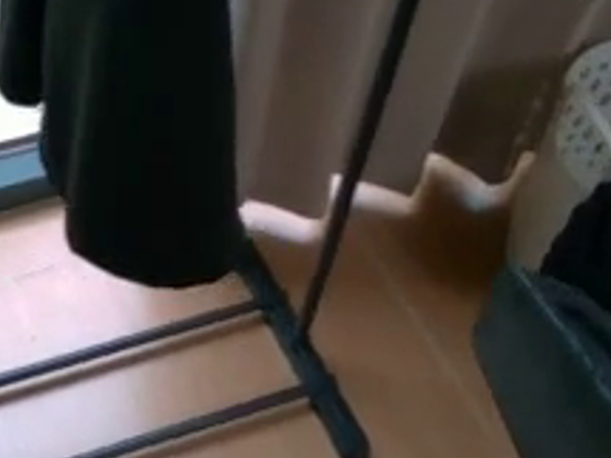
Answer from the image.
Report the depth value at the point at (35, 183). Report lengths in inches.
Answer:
55.9 inches
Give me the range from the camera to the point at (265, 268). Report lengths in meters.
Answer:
1.451 meters
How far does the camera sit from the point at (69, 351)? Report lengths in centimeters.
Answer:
128.7 centimeters
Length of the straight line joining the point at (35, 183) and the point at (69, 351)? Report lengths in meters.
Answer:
0.294 meters
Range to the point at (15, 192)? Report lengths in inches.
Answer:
55.5 inches
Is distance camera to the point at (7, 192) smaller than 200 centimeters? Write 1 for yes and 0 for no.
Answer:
1
